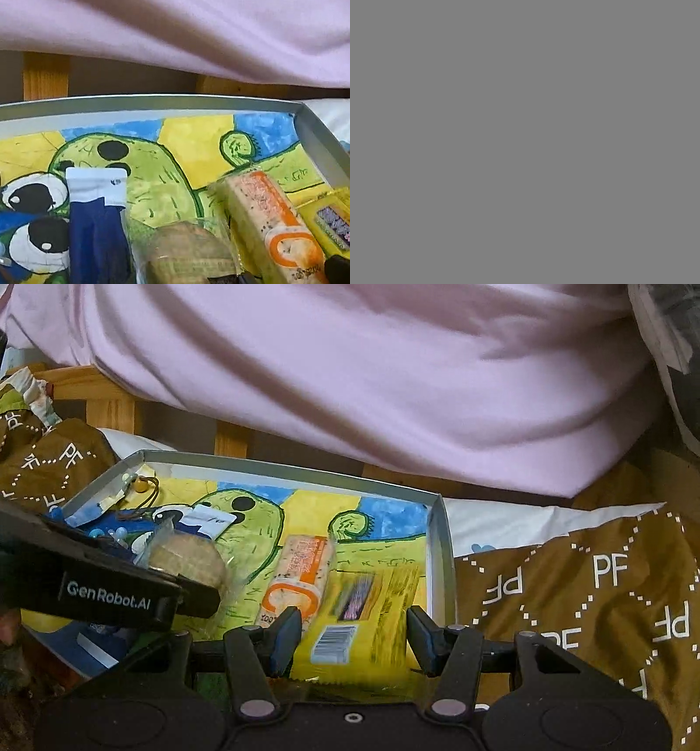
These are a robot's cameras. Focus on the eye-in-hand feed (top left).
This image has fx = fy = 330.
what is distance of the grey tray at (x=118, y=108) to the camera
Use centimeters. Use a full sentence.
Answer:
Looking through the camera, the grey tray at (x=118, y=108) is about 27.8 cm away.
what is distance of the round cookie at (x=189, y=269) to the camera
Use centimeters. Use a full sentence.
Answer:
Looking through the camera, the round cookie at (x=189, y=269) is about 13.4 cm away.
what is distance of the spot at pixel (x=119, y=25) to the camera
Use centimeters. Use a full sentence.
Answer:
Looking through the camera, the spot at pixel (x=119, y=25) is about 26.5 cm away.
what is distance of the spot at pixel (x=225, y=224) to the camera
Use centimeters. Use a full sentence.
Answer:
Looking through the camera, the spot at pixel (x=225, y=224) is about 21.6 cm away.
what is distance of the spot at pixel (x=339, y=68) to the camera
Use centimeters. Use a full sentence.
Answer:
Looking through the camera, the spot at pixel (x=339, y=68) is about 35.2 cm away.
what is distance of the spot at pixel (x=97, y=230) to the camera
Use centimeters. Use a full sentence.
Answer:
Looking through the camera, the spot at pixel (x=97, y=230) is about 18.9 cm away.
